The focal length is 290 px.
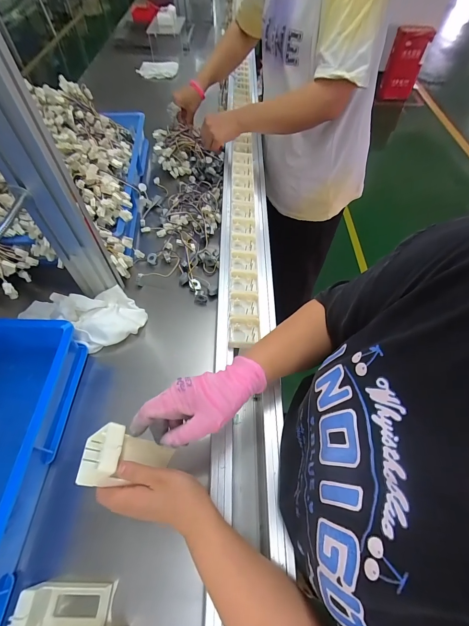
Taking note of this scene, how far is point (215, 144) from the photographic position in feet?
2.588

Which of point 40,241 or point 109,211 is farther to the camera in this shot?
point 109,211

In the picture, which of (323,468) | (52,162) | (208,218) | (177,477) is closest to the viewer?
(323,468)

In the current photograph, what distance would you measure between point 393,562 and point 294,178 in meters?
0.873

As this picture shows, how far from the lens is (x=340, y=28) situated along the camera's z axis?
1.843ft

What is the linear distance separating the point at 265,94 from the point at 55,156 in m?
0.653

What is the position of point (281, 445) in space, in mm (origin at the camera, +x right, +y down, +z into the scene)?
(66, 185, 386)

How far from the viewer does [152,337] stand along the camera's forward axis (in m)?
0.702

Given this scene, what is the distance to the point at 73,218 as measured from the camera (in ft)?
1.748

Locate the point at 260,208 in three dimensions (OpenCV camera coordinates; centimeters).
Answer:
(6.1, -23.3, 68.0)

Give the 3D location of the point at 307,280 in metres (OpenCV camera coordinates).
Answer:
(0.296, -0.123, 1.166)

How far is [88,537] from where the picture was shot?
1.550 feet

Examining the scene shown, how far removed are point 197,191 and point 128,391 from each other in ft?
1.956

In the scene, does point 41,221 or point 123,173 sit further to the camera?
point 123,173

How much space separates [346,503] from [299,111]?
0.748 metres

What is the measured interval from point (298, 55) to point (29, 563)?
3.588ft

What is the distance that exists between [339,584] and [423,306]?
0.713 feet

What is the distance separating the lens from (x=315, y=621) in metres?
0.245

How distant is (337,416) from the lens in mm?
260

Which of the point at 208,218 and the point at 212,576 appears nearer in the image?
the point at 212,576

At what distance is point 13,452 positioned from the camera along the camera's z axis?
533mm

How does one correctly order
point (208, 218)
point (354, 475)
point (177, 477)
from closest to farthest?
point (354, 475) → point (177, 477) → point (208, 218)

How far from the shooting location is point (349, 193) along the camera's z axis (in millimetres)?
936
